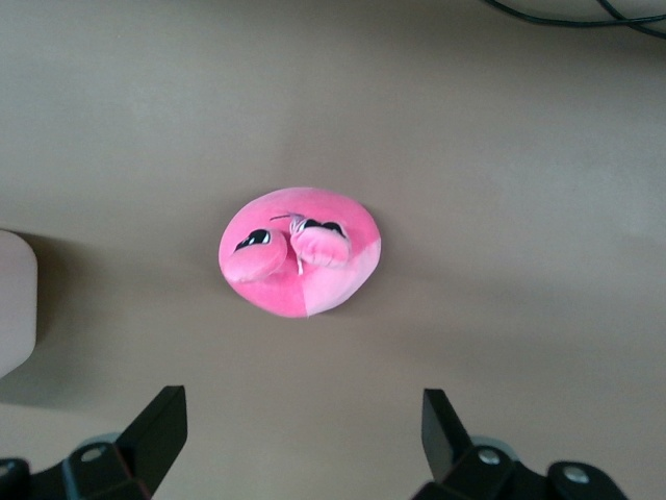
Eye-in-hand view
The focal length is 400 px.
### How far does the camera sit from the pink plush toy? [cm] Number only.
36.0

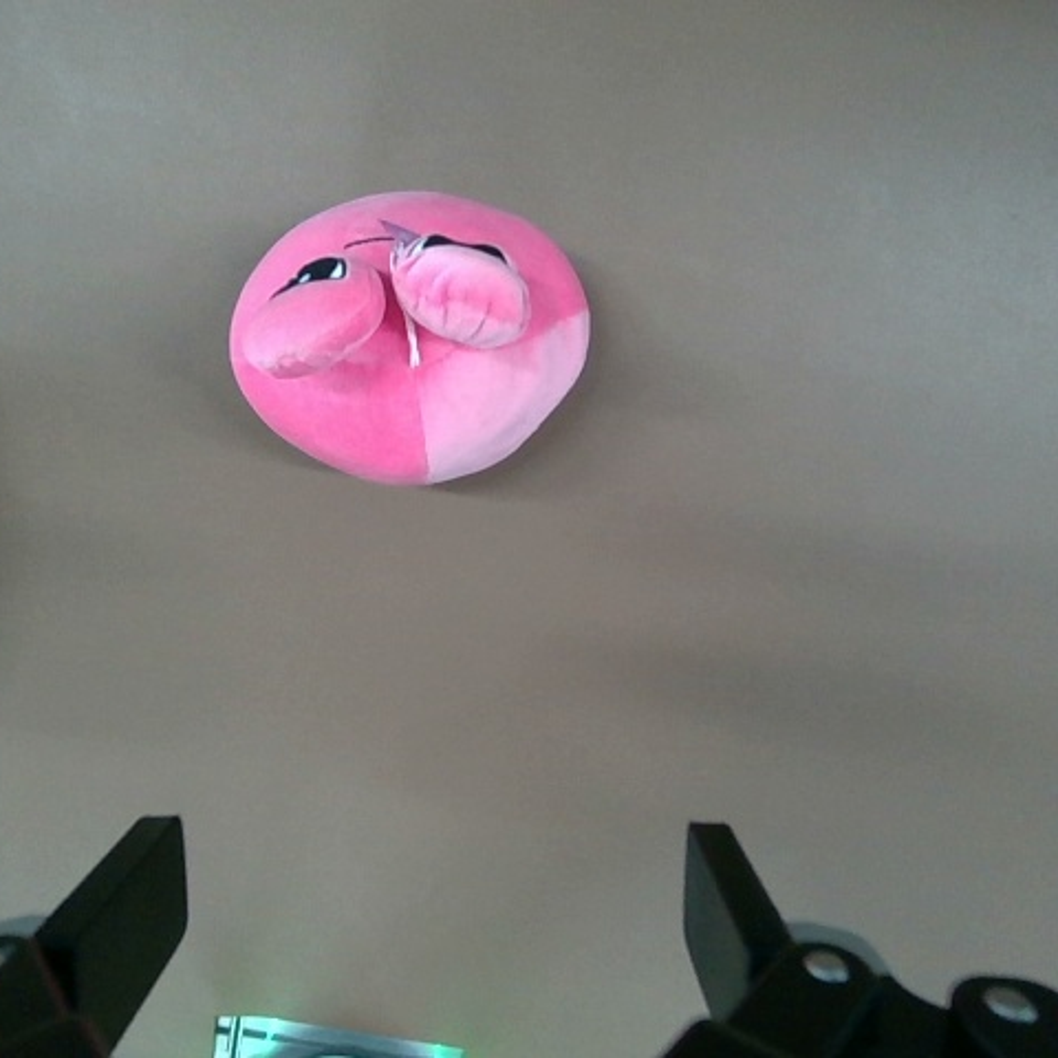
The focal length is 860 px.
### How far does the camera sit from the pink plush toy? [cm] Number only.
36.2

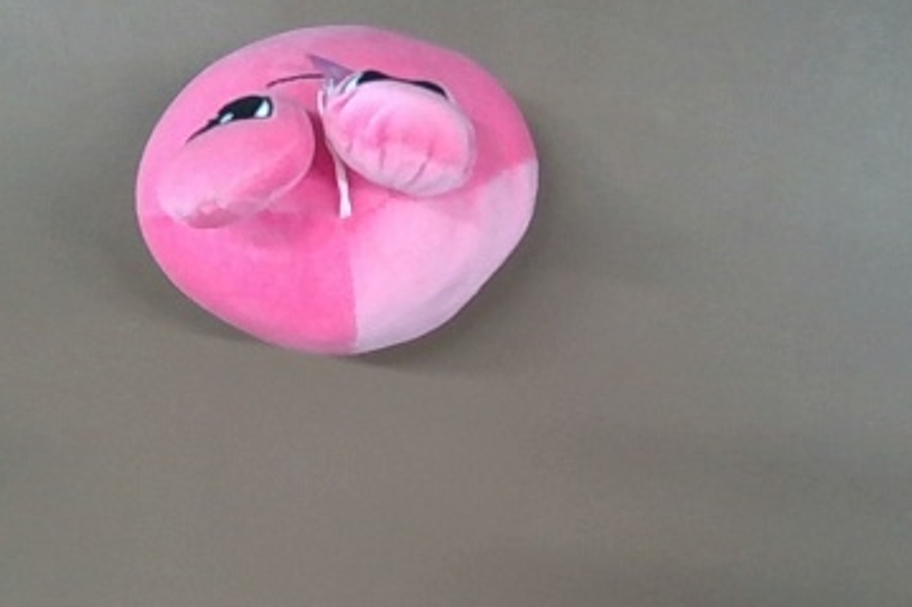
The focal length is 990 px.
### How far does the camera sit from the pink plush toy? [cm] Number only.
37.5

